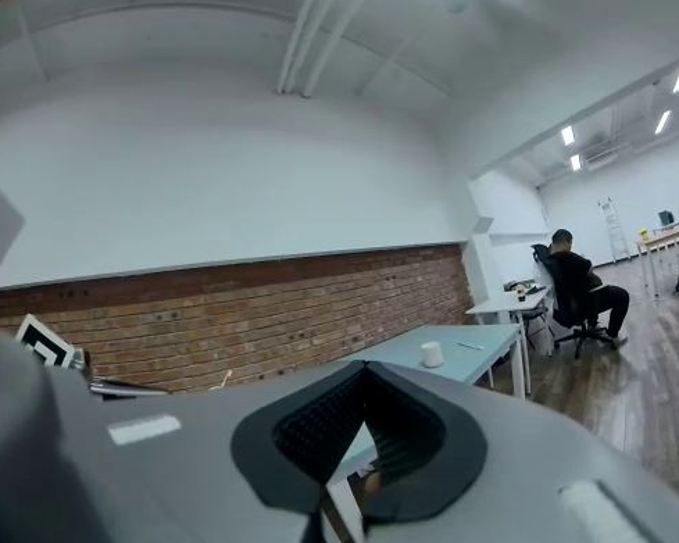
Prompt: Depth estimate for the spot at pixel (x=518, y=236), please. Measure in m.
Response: roughly 2.788m

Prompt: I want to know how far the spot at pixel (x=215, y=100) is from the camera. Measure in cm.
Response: roughly 107.7cm

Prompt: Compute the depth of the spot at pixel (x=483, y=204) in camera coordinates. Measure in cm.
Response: roughly 185.6cm

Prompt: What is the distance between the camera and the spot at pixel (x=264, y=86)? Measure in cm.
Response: roughly 125.1cm

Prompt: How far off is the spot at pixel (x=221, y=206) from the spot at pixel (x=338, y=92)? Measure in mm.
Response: roughly 1525mm

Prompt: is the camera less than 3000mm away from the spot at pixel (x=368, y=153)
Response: yes

